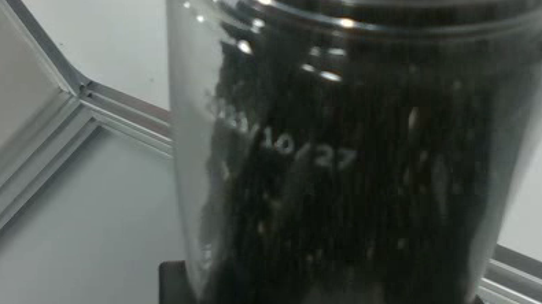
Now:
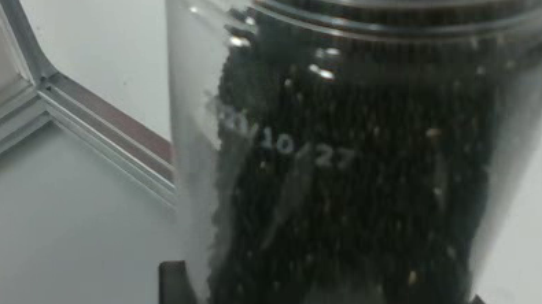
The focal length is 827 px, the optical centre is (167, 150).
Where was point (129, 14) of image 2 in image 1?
[139, 15]
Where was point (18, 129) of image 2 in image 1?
[69, 140]
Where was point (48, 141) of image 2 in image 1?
[100, 146]
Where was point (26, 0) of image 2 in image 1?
[44, 20]
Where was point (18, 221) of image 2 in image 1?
[87, 229]
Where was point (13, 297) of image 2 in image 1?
out of view
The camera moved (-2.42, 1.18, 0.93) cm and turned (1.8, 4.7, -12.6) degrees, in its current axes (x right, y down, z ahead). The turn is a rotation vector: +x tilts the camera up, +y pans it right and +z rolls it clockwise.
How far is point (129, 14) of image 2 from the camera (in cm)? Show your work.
Same point in image 1: (139, 15)
Lens distortion: small
With the camera's turn undone = (139, 15) rotated by (-1.8, -4.7, 12.6) degrees = (99, 31)
Parallax in x = 99 - 129 = -30 px
Pixels from centre = 99 - 167 = -68 px
Depth = (focal length × move right - pixels from centre × move ahead) / parallax = (827 × (-2.42) - (-68) × 0.93) / (-30) = (-2001.34 - (-63.24)) / (-30) = -1938.1 / (-30) = 64.6 cm
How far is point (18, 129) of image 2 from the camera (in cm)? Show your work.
Same point in image 1: (69, 140)
Lens distortion: small
With the camera's turn undone = (69, 140) rotated by (-1.8, -4.7, 12.6) degrees = (2, 137)
Parallax in x = 2 - 18 = -16 px
Pixels from centre = 2 - 167 = -165 px
Depth = (focal length × move right - pixels from centre × move ahead) / parallax = (827 × (-2.42) - (-165) × 0.93) / (-16) = (-2001.34 - (-153.45)) / (-16) = -1847.89 / (-16) = 115.5 cm
